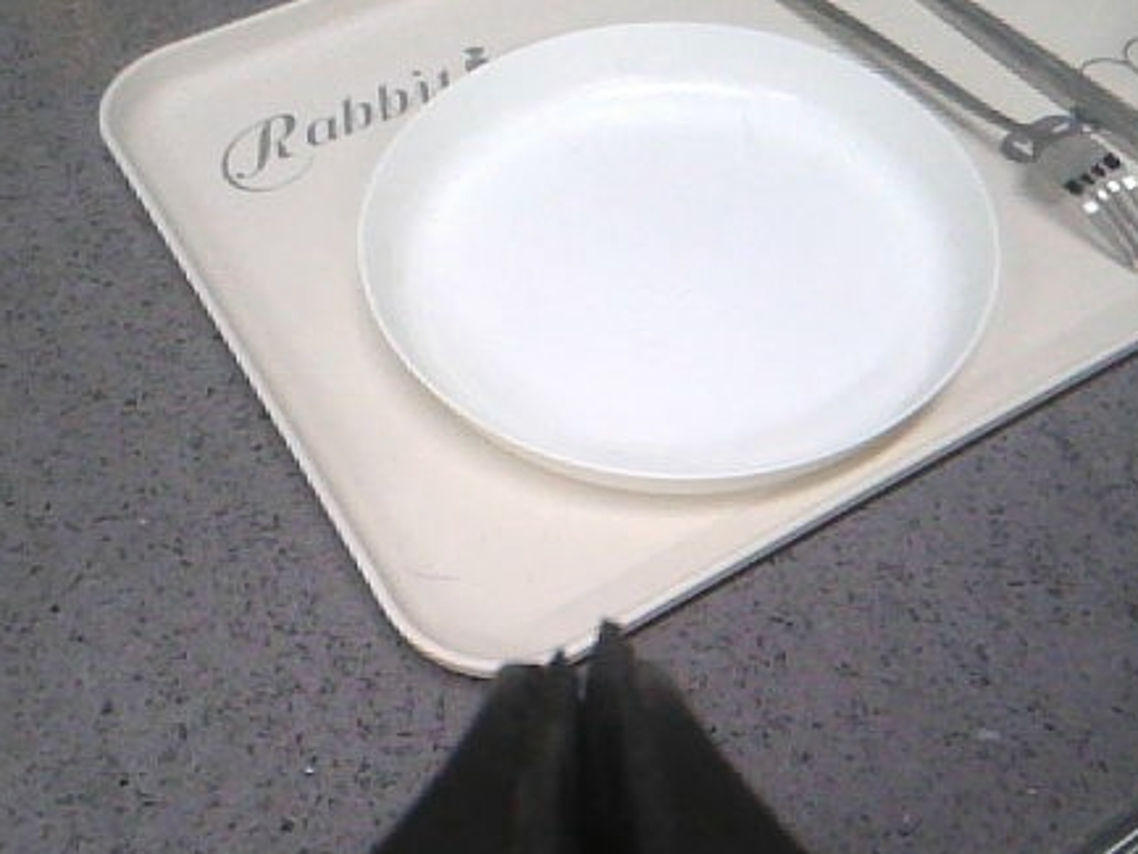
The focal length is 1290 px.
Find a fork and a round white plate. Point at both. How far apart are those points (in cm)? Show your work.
Fork: at (1055, 145), depth: about 40.9 cm
Round white plate: at (676, 256), depth: about 38.7 cm
Gap in the image plane: about 12.6 cm
Depth gap = 40.9 - 38.7 = 2.2 cm
Total distance = sqrt(gap in the image plane^2 + depth gap^2) = sqrt(12.6^2 + 2.2^2) = 12.8 cm
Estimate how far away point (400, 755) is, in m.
0.301
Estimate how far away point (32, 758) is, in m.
0.302
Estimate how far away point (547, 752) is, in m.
0.099
